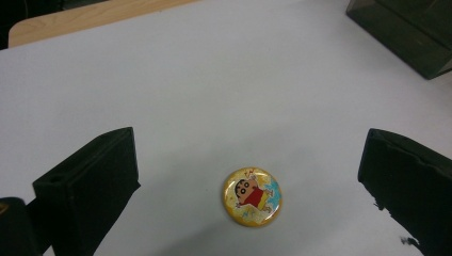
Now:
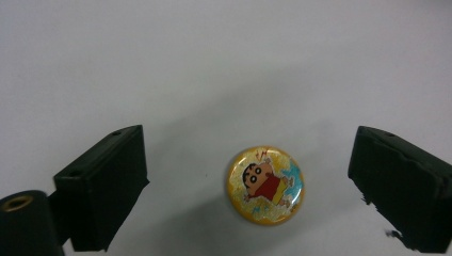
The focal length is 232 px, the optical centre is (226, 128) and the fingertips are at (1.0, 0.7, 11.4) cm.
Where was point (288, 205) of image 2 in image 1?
[270, 210]
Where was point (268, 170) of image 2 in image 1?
[254, 184]
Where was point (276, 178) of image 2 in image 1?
[260, 190]
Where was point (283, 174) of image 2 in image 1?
[265, 187]
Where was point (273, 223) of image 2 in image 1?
[258, 225]
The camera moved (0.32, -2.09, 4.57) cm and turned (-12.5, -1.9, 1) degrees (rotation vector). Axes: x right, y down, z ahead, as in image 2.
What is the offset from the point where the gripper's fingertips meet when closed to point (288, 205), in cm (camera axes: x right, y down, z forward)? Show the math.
In image 1: (270, 210)
Lens distortion: small
Without the rotation = (270, 210) rotated by (12.5, 1.9, -1) degrees = (277, 156)
Disparity in y = 156 - 205 = -49 px
Pixels from centre = 156 - 128 = 28 px
Depth = (focal length * move down - pixels from centre * move ahead) / disparity = (232 * (-2.09) - 28 * 4.57) / (-49) = (-484.88 - 127.96) / (-49) = -612.84 / (-49) = 12.5 cm
Right of the camera = (x - centre x) * depth / focal length = (288 - 226) * 12.5 / 232 = 3.3 cm
Down from the camera = (y - centre y) * depth / focal length = (205 - 128) * 12.5 / 232 = 4.1 cm
Offset = (right, down, depth) - fingertips = (3.3, 4.1, 12.5) - (1.0, 0.7, 11.4) = (2.3, 3.4, 1.1) cm
Between the fingers? no
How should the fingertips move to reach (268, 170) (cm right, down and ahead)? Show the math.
In image 1: (254, 184)
Lens distortion: small
Without the rotation = (254, 184) rotated by (12.5, 1.9, -1) degrees = (262, 132)
Disparity in y = 132 - 170 = -38 px
Pixels from centre = 132 - 128 = 4 px
Depth = (focal length * move down - pixels from centre * move ahead) / disparity = (232 * (-2.09) - 4 * 4.57) / (-38) = (-484.88 - 18.28) / (-38) = -503.16 / (-38) = 13.2 cm
Right of the camera = (x - centre x) * depth / focal length = (268 - 226) * 13.2 / 232 = 2.4 cm
Down from the camera = (y - centre y) * depth / focal length = (170 - 128) * 13.2 / 232 = 2.4 cm
Offset = (right, down, depth) - fingertips = (2.4, 2.4, 13.2) - (1.0, 0.7, 11.4) = (1.4, 1.7, 1.8) cm
Between the fingers? no
